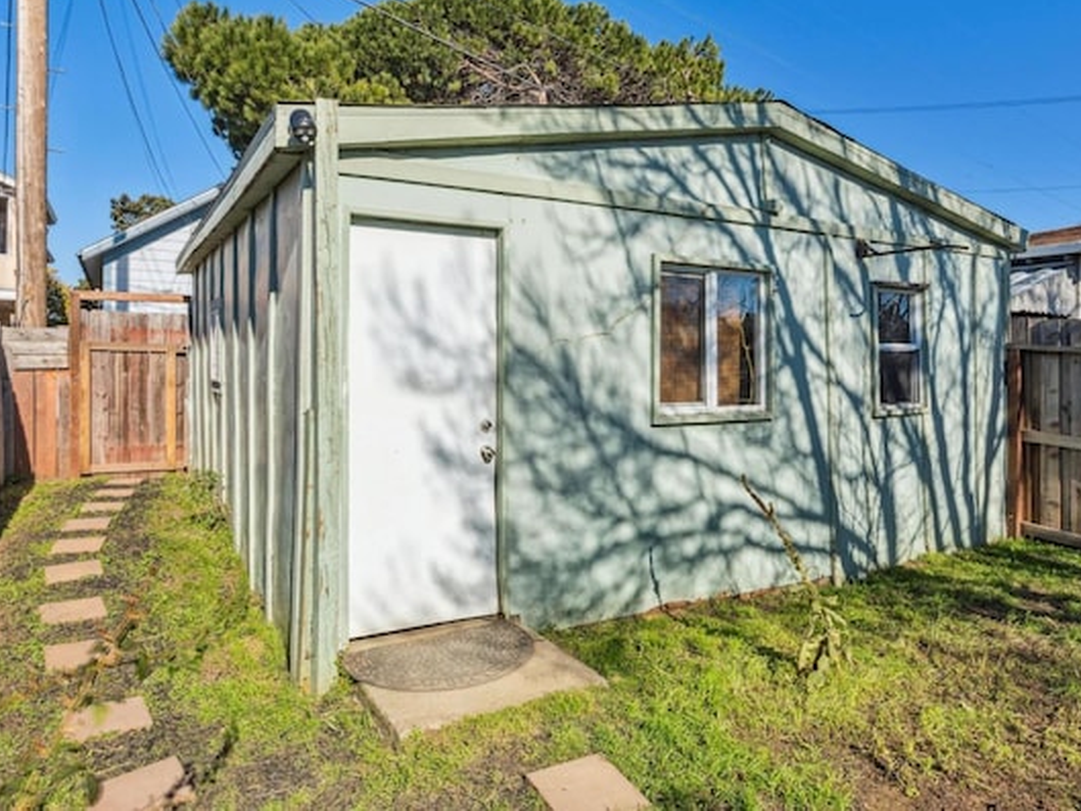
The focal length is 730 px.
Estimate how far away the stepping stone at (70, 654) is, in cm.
375.6
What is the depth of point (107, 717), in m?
3.061
